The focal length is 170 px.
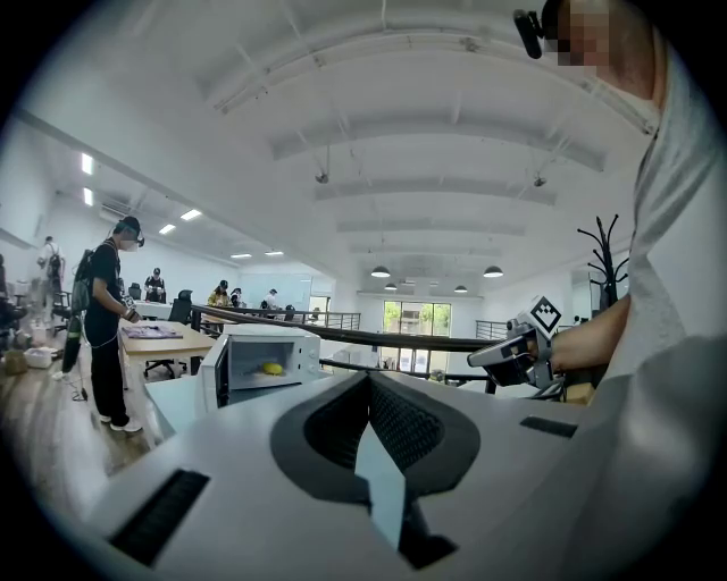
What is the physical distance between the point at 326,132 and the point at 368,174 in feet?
3.910

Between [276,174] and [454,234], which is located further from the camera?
[454,234]

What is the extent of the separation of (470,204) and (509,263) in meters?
3.354

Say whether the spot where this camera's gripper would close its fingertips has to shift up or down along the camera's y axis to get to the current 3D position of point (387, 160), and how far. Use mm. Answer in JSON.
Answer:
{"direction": "up", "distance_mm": 2310}

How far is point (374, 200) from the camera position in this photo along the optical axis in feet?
11.751

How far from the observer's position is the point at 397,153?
2.391 m

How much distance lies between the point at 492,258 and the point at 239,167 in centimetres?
700.3

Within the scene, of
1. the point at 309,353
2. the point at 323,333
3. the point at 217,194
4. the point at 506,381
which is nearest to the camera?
the point at 506,381

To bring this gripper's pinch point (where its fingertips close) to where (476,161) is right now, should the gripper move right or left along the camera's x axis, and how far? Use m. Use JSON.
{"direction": "right", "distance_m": 1.924}

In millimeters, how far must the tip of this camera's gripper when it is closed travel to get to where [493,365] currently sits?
298

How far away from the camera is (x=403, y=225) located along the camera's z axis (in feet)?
14.336

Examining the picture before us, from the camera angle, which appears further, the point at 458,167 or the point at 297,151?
the point at 458,167

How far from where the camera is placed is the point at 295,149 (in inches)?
82.67

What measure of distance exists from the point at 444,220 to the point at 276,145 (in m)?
4.068

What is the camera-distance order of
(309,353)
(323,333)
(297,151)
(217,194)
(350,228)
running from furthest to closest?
(350,228)
(297,151)
(217,194)
(323,333)
(309,353)

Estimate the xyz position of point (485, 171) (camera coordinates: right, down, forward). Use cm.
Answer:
(223.3, -216.7, 238.5)

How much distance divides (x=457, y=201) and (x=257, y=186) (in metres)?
3.909

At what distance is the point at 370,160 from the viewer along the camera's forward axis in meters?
2.585

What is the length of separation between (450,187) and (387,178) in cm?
127.7

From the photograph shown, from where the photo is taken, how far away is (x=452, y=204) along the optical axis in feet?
11.261

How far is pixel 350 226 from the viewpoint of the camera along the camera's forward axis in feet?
15.106

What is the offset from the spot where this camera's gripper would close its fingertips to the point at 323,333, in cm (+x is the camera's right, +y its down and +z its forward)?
(-27.3, 23.1, 98.1)

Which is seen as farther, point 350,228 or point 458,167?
point 350,228

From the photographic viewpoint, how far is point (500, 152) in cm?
187.3

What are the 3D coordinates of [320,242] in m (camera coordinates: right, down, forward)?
(-1.117, -1.246, 4.330)

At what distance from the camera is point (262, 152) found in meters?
2.028

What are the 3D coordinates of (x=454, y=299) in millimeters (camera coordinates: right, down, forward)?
(3533, 359, 6193)
